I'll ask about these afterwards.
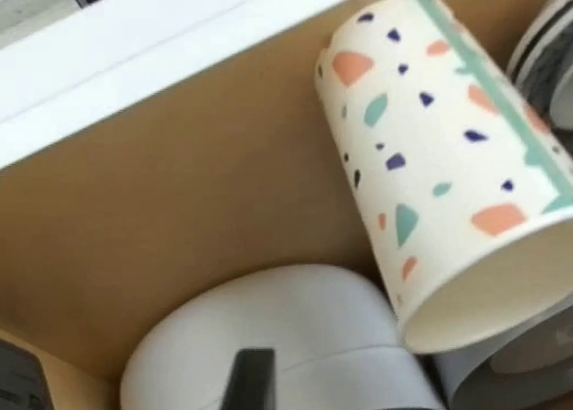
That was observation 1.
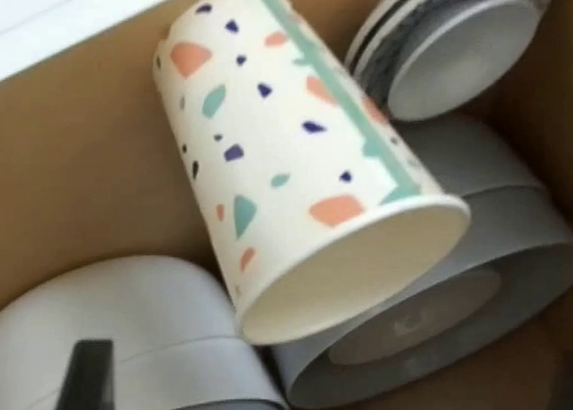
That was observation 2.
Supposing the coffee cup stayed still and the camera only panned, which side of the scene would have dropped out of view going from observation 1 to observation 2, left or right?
left
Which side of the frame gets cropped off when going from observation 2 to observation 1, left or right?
right
